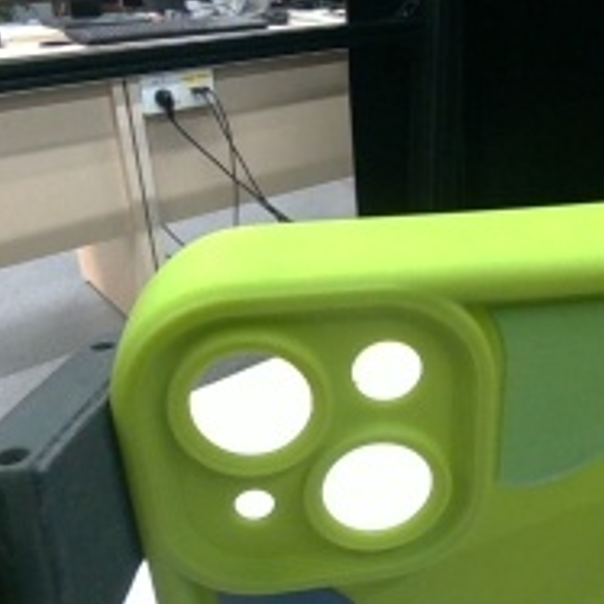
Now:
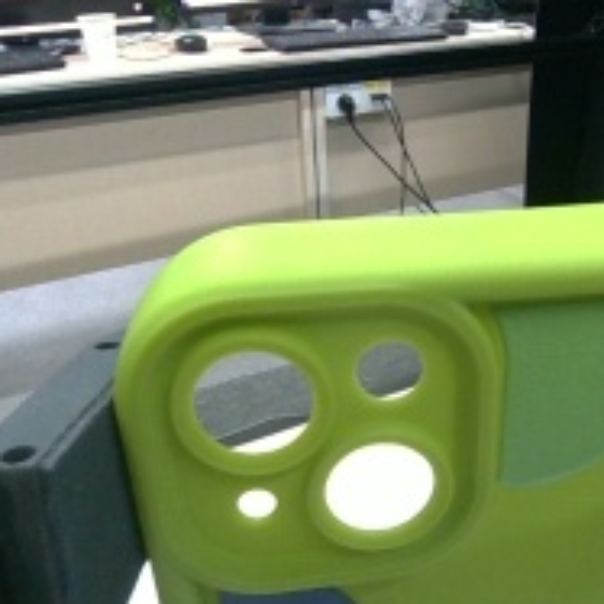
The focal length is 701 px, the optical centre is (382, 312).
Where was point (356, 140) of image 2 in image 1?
[180, 137]
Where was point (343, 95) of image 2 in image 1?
[161, 90]
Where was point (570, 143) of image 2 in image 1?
[394, 129]
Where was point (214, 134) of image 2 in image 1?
[17, 136]
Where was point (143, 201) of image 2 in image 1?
out of view
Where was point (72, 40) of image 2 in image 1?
out of view
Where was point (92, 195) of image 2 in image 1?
out of view
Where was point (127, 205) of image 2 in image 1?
out of view
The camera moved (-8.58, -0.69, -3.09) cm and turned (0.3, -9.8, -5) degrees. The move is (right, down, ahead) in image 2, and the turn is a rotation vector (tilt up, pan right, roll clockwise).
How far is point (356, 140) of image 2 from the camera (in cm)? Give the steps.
Same point in image 1: (180, 137)
Lens distortion: small
Corrected for the turn = (180, 137) rotated by (-0.3, 9.8, 5) degrees = (320, 135)
Disparity in x = 320 - 356 = -36 px
Pixels from centre = 320 - 382 = -62 px
Depth = (focal length * move right - pixels from centre * move ahead) / disparity = (701 * (-8.58) - (-62) * (-3.09)) / (-36) = (-6014.58 - 191.58) / (-36) = -6206.16 / (-36) = 172.4 cm
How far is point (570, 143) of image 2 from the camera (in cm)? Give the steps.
Same point in image 1: (394, 129)
Lens distortion: small
Corrected for the turn = (394, 129) rotated by (-0.3, 9.8, 5) degrees = (531, 136)
Disparity in x = 531 - 570 = -39 px
Pixels from centre = 531 - 382 = 149 px
Depth = (focal length * move right - pixels from centre * move ahead) / disparity = (701 * (-8.58) - 149 * (-3.09)) / (-39) = (-6014.58 - (-460.41)) / (-39) = -5554.17 / (-39) = 142.4 cm
